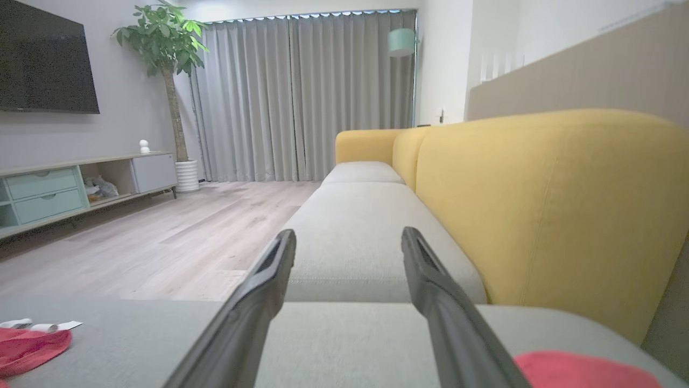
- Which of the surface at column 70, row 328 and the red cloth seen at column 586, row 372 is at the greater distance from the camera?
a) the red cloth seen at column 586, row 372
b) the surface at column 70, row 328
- b
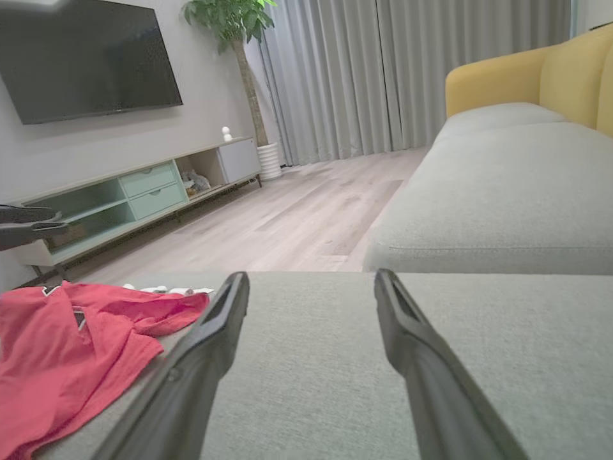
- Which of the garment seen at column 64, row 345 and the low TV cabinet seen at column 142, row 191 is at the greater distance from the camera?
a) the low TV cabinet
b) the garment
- a
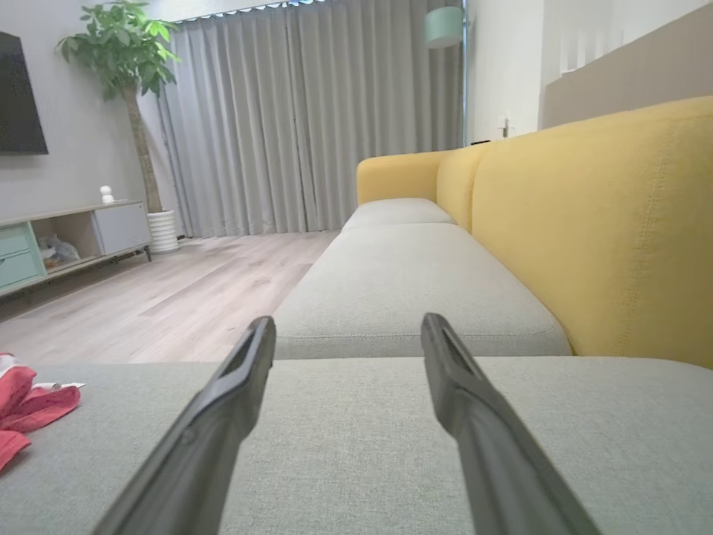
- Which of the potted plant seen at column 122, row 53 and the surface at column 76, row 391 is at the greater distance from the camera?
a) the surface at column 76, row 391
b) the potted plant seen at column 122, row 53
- b
